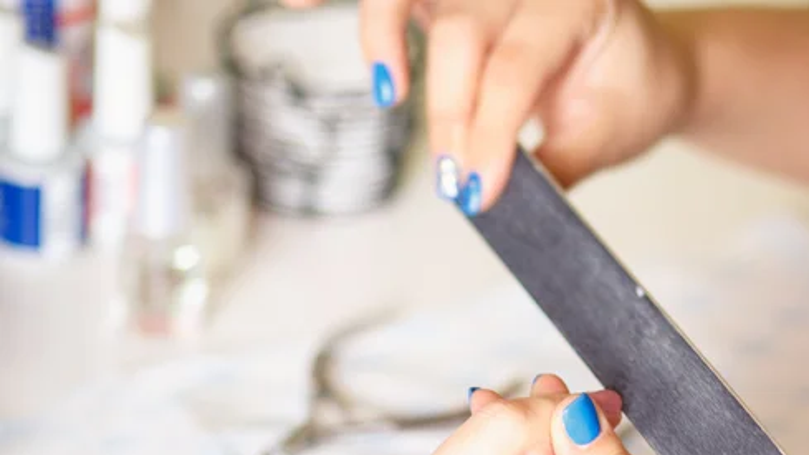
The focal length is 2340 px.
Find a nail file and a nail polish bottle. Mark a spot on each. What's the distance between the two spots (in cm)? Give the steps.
Nail file: pixel (634, 351), depth ≈ 70.6 cm
Nail polish bottle: pixel (164, 240), depth ≈ 94.3 cm
Difference in the image plane ≈ 18.5 cm
Depth difference = 94.3 - 70.6 = 23.7 cm
Total distance = √(difference in the image plane² + depth difference²) = √(18.5² + 23.7²) = 30.1 cm
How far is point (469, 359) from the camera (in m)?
0.906
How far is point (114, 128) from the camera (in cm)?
96.1
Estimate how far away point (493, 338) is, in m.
0.919
